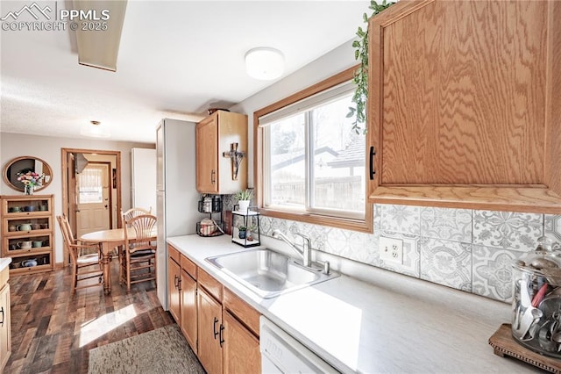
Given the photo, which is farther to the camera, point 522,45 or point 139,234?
point 139,234

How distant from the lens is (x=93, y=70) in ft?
6.41

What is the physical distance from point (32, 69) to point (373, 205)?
254 centimetres

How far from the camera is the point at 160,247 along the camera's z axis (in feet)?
9.14

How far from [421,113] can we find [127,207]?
559 centimetres

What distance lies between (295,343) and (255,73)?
152 centimetres

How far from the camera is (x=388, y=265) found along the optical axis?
4.29 feet

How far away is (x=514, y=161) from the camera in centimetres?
68

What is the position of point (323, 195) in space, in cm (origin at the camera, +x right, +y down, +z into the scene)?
(31, 6, 184)

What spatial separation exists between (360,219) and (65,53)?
83.6 inches

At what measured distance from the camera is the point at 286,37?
1.52 meters

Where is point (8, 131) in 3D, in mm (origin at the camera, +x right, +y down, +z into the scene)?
(-4167, -852, 4016)

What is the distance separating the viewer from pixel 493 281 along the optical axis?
0.98m

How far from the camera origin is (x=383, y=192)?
3.15ft

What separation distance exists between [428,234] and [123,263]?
397 cm

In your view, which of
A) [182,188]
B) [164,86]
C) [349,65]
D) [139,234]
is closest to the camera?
[349,65]

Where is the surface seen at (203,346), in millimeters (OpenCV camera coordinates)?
(-526, 1091, 1799)

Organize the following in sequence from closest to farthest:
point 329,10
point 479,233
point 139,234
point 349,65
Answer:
point 479,233
point 329,10
point 349,65
point 139,234

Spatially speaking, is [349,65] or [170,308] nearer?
[349,65]

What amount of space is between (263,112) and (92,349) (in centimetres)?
246

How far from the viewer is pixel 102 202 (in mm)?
5742

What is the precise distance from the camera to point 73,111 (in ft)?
9.76
